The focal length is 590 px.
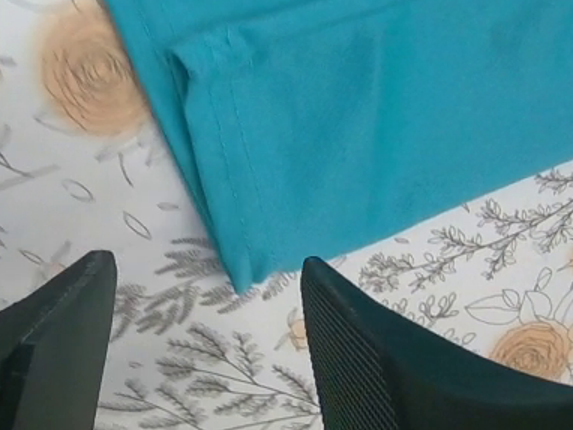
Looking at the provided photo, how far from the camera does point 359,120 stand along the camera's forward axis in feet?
0.69

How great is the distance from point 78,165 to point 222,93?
5.6 centimetres

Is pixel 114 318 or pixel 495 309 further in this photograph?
pixel 495 309

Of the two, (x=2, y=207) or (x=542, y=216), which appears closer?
(x=2, y=207)

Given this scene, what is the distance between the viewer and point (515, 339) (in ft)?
0.89

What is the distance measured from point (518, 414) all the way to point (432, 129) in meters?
0.18

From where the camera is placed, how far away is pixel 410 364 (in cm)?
8.2

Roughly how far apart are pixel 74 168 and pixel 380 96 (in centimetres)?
11.0

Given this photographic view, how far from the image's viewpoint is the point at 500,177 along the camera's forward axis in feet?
0.78

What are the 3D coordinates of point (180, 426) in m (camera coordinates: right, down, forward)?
(-0.044, 0.088, 0.244)

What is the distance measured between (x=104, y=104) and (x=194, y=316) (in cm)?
8.9

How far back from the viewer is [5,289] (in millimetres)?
206

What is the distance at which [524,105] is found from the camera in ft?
0.75

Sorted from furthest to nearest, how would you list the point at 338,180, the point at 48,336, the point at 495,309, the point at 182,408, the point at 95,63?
the point at 495,309 > the point at 182,408 > the point at 338,180 > the point at 95,63 > the point at 48,336

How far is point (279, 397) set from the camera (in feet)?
0.82

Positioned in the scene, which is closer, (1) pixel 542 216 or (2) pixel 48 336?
(2) pixel 48 336

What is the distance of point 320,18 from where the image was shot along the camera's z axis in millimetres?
196

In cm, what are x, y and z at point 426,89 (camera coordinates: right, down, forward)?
(4.9, -4.5, 21.5)

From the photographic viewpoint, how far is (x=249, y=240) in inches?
8.33

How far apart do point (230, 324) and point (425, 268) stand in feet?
0.27

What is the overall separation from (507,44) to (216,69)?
0.346 ft

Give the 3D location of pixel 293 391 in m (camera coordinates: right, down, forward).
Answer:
(0.002, 0.074, 0.252)

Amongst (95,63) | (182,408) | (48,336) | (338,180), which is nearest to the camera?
(48,336)
